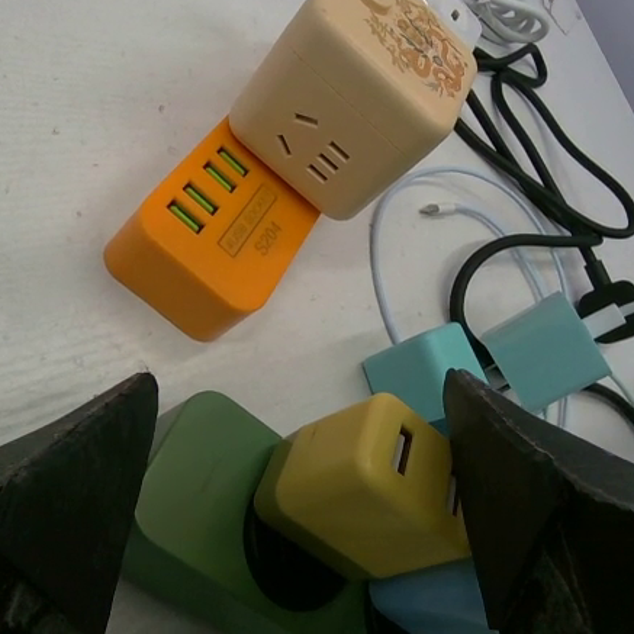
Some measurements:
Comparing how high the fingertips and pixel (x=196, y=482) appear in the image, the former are higher.
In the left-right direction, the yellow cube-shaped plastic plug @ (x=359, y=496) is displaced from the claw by 1.4 centimetres right.
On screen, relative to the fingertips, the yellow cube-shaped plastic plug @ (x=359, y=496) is lower.
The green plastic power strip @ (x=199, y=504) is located 3.9 centimetres from the end effector's fingertips.
